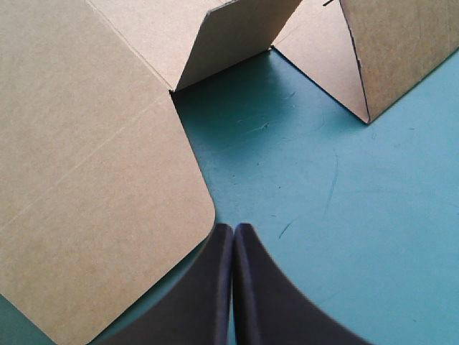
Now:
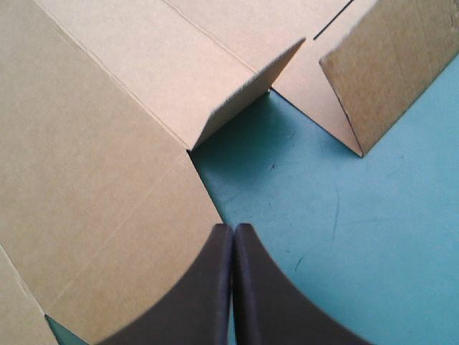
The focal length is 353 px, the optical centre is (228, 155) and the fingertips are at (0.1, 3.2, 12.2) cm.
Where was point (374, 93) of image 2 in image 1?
[390, 47]
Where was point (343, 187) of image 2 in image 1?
[344, 154]
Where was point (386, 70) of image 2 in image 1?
[405, 24]
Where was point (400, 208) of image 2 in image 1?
[406, 181]
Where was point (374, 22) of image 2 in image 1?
out of view
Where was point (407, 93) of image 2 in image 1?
[423, 60]
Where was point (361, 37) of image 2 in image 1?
out of view
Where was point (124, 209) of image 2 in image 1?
[85, 149]
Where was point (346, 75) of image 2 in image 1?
[363, 13]
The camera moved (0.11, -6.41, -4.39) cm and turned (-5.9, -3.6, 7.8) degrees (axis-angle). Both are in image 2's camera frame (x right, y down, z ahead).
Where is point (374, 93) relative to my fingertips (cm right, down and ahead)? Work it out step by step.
In image 1: (390, 47)
Lens distortion: small
Without the rotation = (390, 47) rotated by (5.9, 3.6, -7.8) degrees = (405, -23)
Shift in y = -23 - 93 = -116 px
Pixels from centre = -23 - 155 = -178 px
Depth = (focal length * move down - pixels from centre * move ahead) / shift = (353 * (-6.41) - (-178) * (-4.39)) / (-116) = (-2262.73 - 781.42) / (-116) = -3044.15 / (-116) = 26.2 cm
Right of the camera ~ 10.7 cm
Down from the camera ~ -4.5 cm
Offset = (right, down, depth) - fingertips = (10.7, -4.5, 26.2) - (0.1, 3.2, 12.2) = (10.6, -7.7, 14.0) cm
Would closing now pinch that exact spot? no
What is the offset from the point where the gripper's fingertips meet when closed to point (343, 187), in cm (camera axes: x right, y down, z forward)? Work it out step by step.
In image 1: (344, 154)
Lens distortion: small
Without the rotation = (344, 154) rotated by (5.9, 3.6, -7.8) degrees = (366, 99)
Shift in y = 99 - 187 = -88 px
Pixels from centre = 99 - 155 = -56 px
Depth = (focal length * move down - pixels from centre * move ahead) / shift = (353 * (-6.41) - (-56) * (-4.39)) / (-88) = (-2262.73 - 245.84) / (-88) = -2508.57 / (-88) = 28.5 cm
Right of the camera = (x - centre x) * depth / focal length = (343 - 228) * 28.5 / 353 = 9.3 cm
Down from the camera = (y - centre y) * depth / focal length = (187 - 155) * 28.5 / 353 = 2.6 cm
Offset = (right, down, depth) - fingertips = (9.3, 2.6, 28.5) - (0.1, 3.2, 12.2) = (9.2, -0.6, 16.3) cm
Would closing now pinch that exact spot? no
